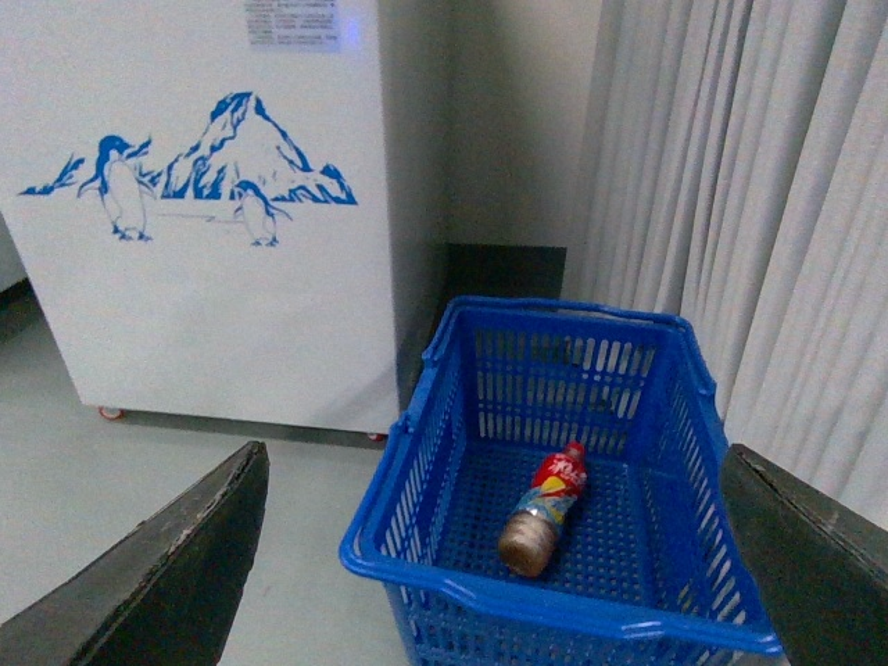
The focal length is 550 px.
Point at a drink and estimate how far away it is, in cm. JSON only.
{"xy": [532, 533], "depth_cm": 64.1}
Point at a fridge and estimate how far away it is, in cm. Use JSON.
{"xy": [224, 165], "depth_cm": 59.7}
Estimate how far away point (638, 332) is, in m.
0.661
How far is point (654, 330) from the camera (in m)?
0.639
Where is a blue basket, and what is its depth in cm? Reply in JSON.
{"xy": [645, 583], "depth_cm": 63.3}
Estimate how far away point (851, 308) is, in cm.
40.3
